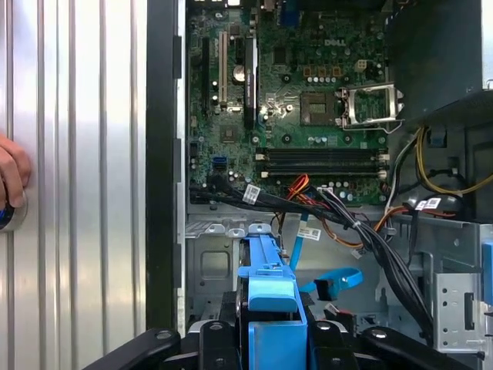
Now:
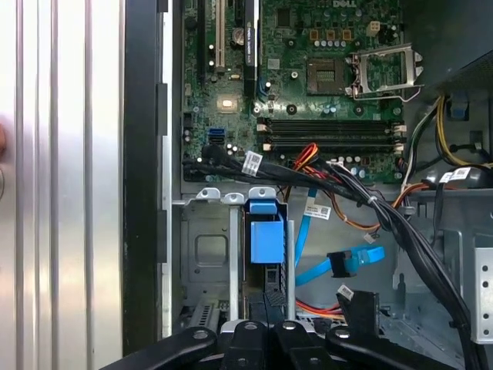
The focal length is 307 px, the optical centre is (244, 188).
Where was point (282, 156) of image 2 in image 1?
[278, 182]
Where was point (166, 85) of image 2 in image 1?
[179, 140]
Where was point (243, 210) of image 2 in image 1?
[243, 244]
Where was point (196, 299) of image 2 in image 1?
[202, 308]
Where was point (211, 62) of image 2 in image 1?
[214, 97]
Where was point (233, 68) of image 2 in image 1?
[234, 102]
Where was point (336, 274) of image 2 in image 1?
[321, 297]
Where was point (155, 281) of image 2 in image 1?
[172, 303]
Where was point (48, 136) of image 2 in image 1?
[67, 165]
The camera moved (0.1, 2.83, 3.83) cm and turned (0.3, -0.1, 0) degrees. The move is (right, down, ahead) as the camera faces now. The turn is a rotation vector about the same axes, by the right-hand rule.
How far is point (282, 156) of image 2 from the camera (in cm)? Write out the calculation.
In image 1: (278, 182)
Lens distortion: small
Without the rotation = (278, 182) rotated by (-0.3, 0.1, 0) degrees = (279, 184)
Disparity in y = 184 - 156 = 28 px
Pixels from centre = 184 - 188 = -4 px
Depth = (focal length * move down - pixels from centre * move ahead) / disparity = (307 * 2.83 - (-4) * 3.83) / 28 = (868.81 - (-15.32)) / 28 = 884.13 / 28 = 31.6 cm
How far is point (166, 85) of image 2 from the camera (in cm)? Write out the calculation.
In image 1: (179, 140)
Lens distortion: small
Without the rotation = (179, 140) rotated by (-0.3, 0.1, 0) degrees = (180, 142)
Disparity in y = 142 - 85 = 57 px
Pixels from centre = 142 - 188 = -46 px
Depth = (focal length * move down - pixels from centre * move ahead) / disparity = (307 * 2.83 - (-46) * 3.83) / 57 = (868.81 - (-176.18)) / 57 = 1044.99 / 57 = 18.3 cm
